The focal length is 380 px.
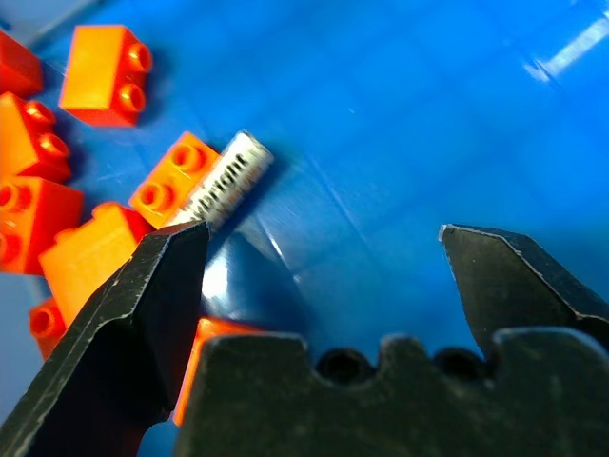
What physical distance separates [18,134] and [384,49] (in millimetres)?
128

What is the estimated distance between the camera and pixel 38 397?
0.053m

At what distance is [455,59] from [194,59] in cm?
9.1

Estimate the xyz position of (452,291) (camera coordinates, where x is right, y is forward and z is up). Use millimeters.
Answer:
(42, 104, -18)

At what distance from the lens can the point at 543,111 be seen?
0.362 ft

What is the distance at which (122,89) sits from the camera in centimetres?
12.4

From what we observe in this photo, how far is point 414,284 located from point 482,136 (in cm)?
4.9

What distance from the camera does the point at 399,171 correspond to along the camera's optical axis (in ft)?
0.375

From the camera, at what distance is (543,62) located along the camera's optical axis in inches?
4.48

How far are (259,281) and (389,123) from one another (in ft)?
0.210

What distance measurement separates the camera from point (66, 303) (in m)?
0.107

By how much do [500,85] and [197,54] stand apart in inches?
4.11

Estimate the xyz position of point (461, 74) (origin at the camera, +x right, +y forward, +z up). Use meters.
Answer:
(0.051, 0.118, 0.048)

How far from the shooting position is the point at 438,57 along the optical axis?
12.1 centimetres

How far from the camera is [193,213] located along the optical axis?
0.364ft

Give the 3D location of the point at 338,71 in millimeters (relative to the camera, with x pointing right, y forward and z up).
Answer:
(13, 126, 52)

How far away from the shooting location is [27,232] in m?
0.111

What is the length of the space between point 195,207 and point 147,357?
2.16 inches
